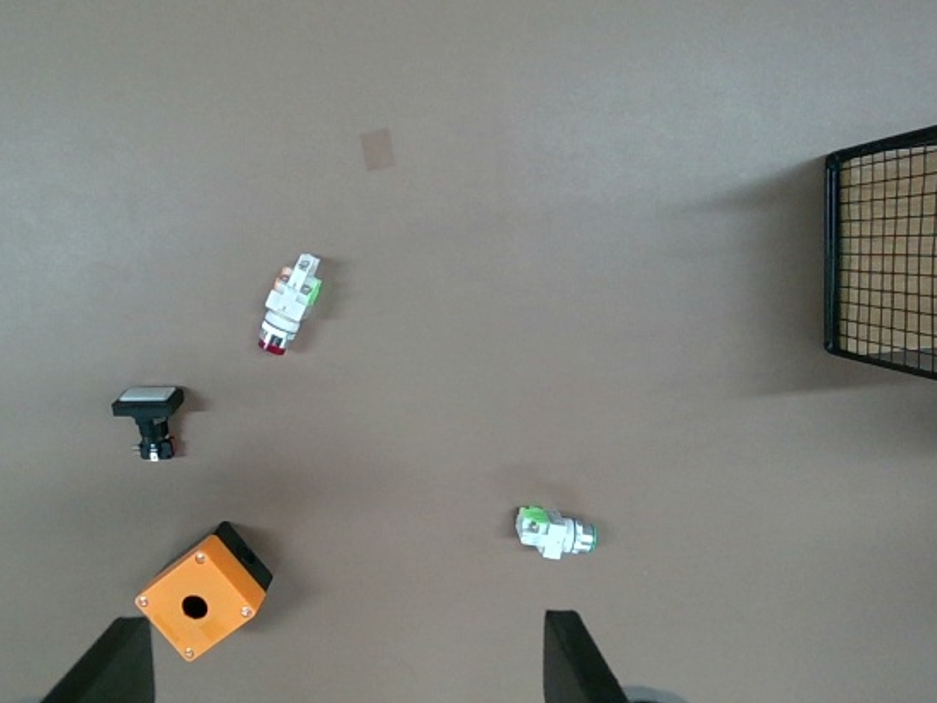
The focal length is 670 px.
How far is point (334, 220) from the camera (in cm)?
53.7
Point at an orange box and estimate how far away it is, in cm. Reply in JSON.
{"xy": [208, 594], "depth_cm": 53.9}
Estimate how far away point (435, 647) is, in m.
0.605
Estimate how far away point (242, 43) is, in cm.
51.6
